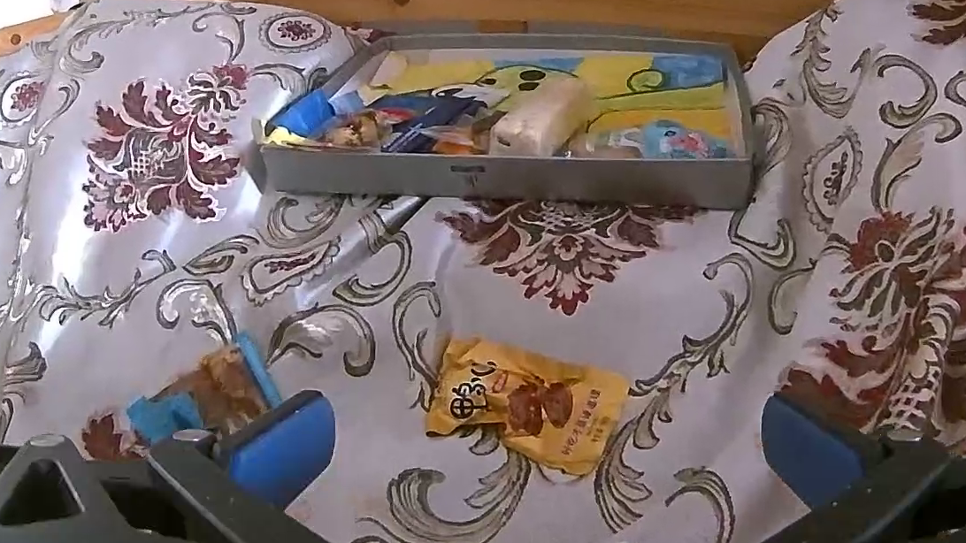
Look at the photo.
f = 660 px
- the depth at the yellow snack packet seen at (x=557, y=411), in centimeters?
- 33.0 centimeters
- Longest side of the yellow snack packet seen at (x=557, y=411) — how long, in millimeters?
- 95 millimeters
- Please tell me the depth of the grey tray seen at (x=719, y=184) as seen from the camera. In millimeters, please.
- 411 millimeters
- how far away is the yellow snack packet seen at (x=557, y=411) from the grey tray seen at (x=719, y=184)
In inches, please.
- 7.1 inches
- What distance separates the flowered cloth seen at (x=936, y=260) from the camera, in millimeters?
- 260 millimeters
